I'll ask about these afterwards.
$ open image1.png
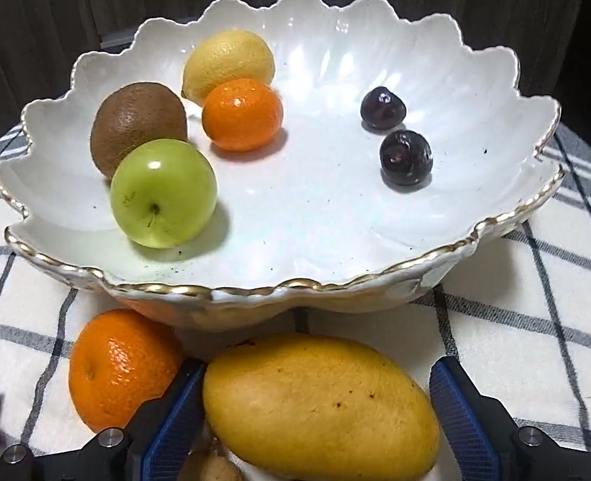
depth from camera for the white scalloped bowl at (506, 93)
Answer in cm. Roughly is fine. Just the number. 17
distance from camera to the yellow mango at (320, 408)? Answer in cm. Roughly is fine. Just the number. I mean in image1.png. 9
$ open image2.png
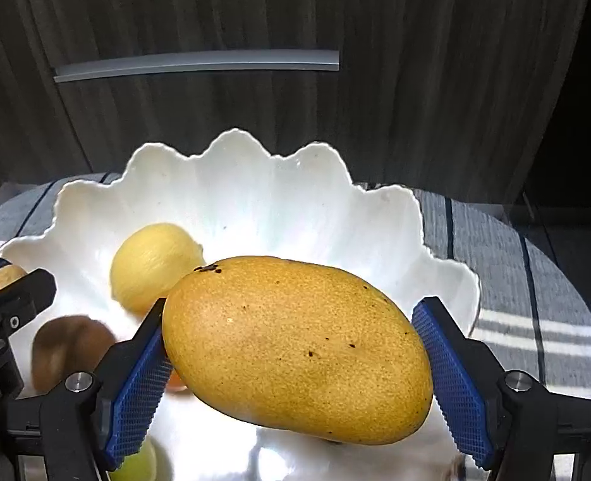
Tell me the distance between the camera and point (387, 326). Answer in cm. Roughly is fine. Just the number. 10
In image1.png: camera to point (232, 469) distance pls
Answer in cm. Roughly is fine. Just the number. 10
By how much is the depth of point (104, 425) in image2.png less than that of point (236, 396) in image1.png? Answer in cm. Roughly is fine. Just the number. 3
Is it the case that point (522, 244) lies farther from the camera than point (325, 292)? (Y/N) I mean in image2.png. Y
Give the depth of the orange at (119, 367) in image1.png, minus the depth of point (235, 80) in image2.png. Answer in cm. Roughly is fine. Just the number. -54
